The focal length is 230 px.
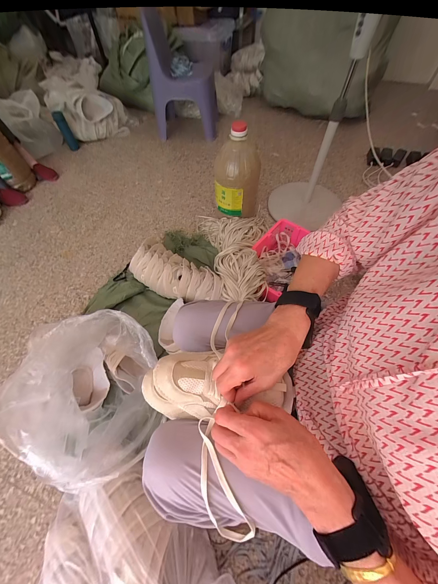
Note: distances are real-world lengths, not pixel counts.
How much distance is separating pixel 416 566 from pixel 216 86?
211.0 cm

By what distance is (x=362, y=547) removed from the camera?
200 millimetres

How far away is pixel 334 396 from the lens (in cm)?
30.0

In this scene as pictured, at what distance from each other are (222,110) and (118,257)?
5.577 ft

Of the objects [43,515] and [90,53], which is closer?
[43,515]

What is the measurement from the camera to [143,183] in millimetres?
1280

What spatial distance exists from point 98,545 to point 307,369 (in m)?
0.56

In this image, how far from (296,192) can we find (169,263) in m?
0.93

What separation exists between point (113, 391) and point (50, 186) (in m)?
1.22

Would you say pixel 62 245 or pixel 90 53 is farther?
pixel 90 53

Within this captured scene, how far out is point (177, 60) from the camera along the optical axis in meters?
1.08

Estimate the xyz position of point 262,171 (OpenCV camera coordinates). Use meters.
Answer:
(0.318, -0.883, 1.663)

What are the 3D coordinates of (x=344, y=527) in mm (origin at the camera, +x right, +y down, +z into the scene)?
(115, 216, 208)

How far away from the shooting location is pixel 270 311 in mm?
428

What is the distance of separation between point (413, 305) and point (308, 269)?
0.13 meters

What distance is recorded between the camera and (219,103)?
176.9cm

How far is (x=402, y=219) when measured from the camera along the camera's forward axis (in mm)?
262

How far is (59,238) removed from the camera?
1.09 m

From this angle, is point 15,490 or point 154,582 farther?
point 15,490

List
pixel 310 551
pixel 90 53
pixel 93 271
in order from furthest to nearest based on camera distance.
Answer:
pixel 90 53, pixel 93 271, pixel 310 551

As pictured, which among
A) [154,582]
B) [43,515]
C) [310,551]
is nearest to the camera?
[310,551]

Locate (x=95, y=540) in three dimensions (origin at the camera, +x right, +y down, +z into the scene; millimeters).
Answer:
(-257, 519, 472)

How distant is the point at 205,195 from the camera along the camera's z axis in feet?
4.38
